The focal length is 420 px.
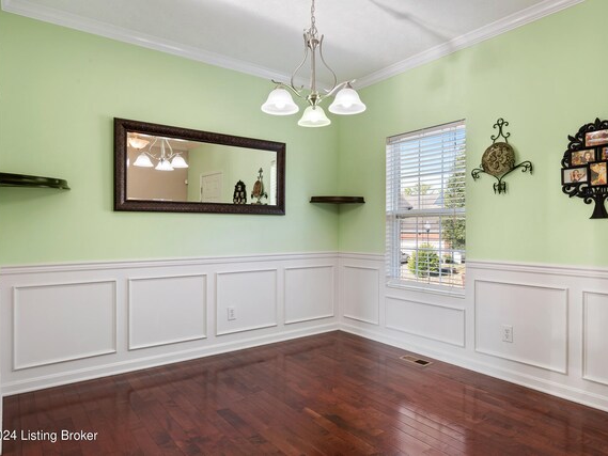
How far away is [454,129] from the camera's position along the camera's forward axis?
11.8ft

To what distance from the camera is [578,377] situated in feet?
9.11

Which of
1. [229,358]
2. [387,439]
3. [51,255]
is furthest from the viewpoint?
[229,358]

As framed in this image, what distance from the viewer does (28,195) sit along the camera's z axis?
120 inches

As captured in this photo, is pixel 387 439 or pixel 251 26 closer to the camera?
pixel 387 439

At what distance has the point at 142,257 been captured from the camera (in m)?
3.53

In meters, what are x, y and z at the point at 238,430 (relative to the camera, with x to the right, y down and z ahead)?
(-0.38, 1.18, 2.46)

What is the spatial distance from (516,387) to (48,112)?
156 inches

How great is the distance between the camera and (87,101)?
330 centimetres

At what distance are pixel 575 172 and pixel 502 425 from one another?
1716mm

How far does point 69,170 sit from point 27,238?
574 mm

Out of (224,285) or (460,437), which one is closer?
(460,437)

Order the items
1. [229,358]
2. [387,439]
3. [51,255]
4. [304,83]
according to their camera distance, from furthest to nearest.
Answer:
[304,83] > [229,358] > [51,255] > [387,439]

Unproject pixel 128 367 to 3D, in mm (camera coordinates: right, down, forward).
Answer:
(-1410, 1129, 3450)

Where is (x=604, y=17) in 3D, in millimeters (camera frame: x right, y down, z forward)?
(1953, -1369, 2665)

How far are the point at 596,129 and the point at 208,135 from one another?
3.00m

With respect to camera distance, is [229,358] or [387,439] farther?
[229,358]

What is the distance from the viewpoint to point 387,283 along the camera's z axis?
4.19 m

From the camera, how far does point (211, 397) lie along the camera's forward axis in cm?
292

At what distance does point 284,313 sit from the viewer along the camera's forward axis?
171 inches

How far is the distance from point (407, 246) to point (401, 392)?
150 centimetres

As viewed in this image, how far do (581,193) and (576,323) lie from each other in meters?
0.88

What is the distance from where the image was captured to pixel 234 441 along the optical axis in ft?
7.68
